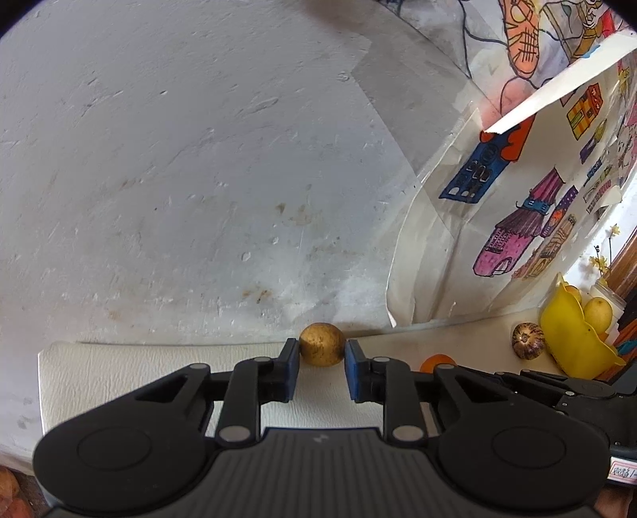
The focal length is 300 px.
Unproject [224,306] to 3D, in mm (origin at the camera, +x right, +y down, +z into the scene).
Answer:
(-48, 15, 140)

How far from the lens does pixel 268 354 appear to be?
0.534 feet

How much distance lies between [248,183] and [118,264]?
6.2 cm

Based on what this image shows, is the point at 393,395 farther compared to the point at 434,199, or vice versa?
the point at 434,199

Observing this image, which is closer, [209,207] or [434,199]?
[209,207]

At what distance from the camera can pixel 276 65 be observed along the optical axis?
7.2cm

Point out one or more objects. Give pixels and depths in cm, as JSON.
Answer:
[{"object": "brown fruit", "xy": [321, 350], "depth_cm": 15.7}]

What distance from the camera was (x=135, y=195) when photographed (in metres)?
0.083

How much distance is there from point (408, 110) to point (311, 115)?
0.041 meters

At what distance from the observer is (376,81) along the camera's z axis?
3.41 inches

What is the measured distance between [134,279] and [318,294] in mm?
97

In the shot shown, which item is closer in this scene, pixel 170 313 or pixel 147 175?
pixel 147 175

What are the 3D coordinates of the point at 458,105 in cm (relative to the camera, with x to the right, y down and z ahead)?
(6.0, -7.5, 10.4)

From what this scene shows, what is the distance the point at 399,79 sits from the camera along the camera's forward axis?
0.088 m

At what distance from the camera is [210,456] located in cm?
5.2

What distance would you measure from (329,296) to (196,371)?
0.310 ft

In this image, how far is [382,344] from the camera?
0.219 meters

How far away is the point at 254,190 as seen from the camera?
0.103 metres
